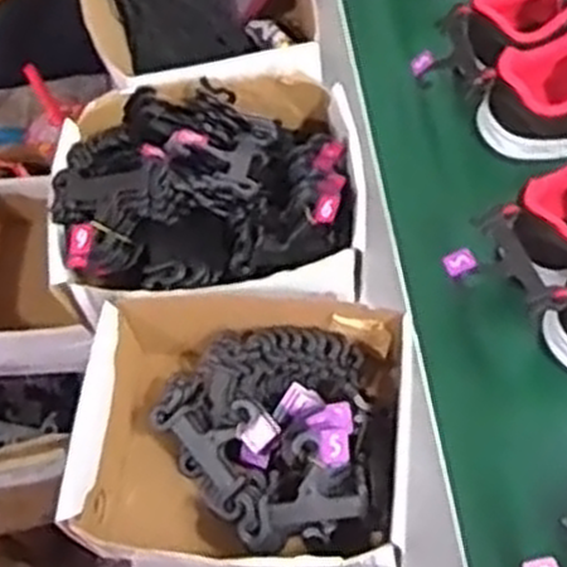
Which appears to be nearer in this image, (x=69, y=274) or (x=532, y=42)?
(x=69, y=274)

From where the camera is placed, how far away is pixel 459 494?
0.721 m

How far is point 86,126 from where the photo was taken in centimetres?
81.4

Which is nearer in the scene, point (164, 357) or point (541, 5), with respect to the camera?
point (164, 357)

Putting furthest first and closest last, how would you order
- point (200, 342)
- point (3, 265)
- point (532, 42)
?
point (3, 265) > point (532, 42) > point (200, 342)

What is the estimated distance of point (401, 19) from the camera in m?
1.003

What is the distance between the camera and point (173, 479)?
724mm

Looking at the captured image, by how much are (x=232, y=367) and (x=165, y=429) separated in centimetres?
6.8

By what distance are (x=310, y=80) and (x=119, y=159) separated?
17.6 cm

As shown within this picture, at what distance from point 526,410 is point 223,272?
10.55 inches

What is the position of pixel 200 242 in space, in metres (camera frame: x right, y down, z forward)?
(-0.064, -0.032, 0.744)

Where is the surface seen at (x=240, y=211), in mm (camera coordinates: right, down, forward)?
(-33, -56, 732)

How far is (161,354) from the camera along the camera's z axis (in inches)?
30.62

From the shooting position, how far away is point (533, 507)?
722mm

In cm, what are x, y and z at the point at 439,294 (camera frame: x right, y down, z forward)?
(13.1, 0.9, 78.8)

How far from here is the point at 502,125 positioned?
33.34 inches

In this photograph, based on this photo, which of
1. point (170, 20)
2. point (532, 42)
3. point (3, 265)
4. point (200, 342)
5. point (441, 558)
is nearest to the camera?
point (441, 558)

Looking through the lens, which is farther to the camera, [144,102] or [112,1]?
[112,1]

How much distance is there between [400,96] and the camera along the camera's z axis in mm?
892

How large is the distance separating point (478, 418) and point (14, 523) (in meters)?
0.713

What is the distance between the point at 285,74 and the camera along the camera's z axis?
808 millimetres

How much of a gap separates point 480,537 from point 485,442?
0.076 meters

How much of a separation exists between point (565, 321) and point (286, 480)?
0.255 m
